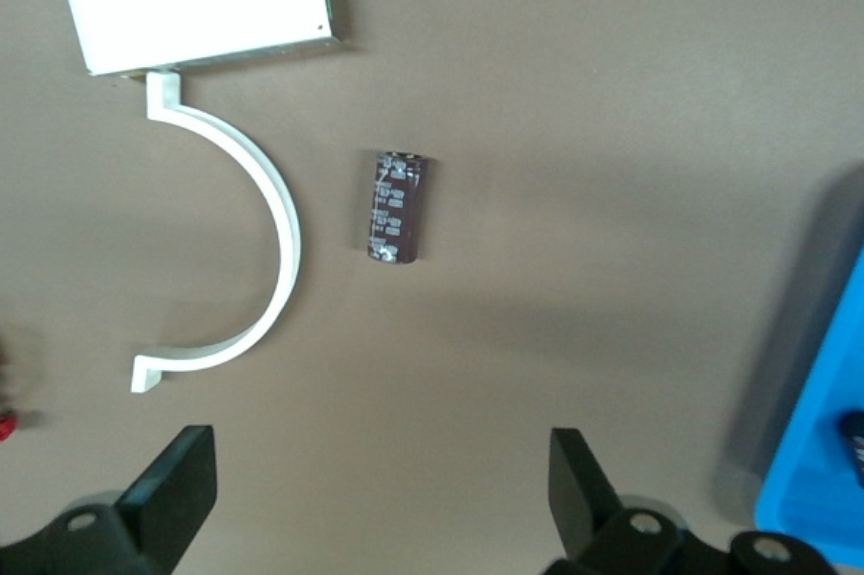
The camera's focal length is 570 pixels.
Q: If a crop mistakenly cut the part of the blue tray at 812,501 out of the photo, which half was removed, left or right?
A: Right
Q: If the image were mistakenly rotated 180 degrees, which side of centre would the blue tray at 812,501 land on, left or right?
A: Left
